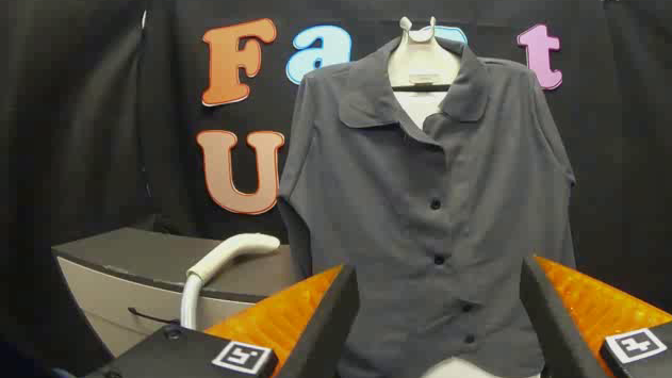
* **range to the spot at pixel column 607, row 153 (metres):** 1.00
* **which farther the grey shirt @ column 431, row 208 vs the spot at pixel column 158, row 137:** spot at pixel column 158, row 137
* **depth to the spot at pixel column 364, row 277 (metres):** 0.52
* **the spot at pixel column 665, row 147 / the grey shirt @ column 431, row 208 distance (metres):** 1.07
